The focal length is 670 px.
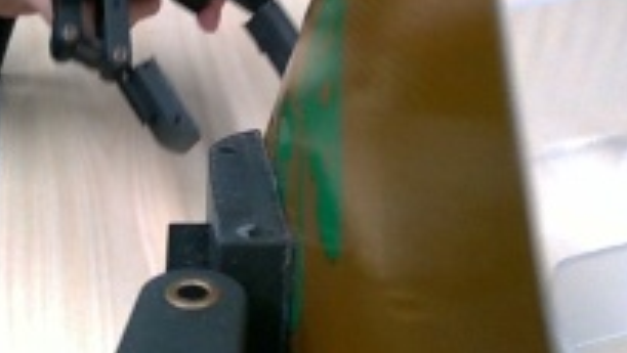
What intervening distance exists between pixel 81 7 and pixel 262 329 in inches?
8.70

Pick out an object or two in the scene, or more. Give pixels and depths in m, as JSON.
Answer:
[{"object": "bag", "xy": [422, 228], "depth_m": 0.063}]

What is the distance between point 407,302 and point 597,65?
1.069 feet

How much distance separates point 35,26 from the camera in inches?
18.30

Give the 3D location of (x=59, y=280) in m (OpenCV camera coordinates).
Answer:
(-0.125, 0.052, 0.316)

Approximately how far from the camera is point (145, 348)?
0.063 m

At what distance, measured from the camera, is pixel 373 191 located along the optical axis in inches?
2.78

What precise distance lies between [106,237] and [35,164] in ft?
0.248

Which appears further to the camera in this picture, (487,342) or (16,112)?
(16,112)

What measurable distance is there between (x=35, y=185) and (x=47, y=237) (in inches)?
1.60

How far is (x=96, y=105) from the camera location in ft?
1.327

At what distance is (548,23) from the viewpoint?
1.080ft

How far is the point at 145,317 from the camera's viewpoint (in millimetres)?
67

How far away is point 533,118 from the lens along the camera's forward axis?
371 mm

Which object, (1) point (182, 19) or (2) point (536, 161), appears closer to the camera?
(2) point (536, 161)

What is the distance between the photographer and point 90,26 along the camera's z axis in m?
0.267

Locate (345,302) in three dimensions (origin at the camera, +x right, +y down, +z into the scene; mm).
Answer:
(3, 13, 73)

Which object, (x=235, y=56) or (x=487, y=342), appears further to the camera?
(x=235, y=56)
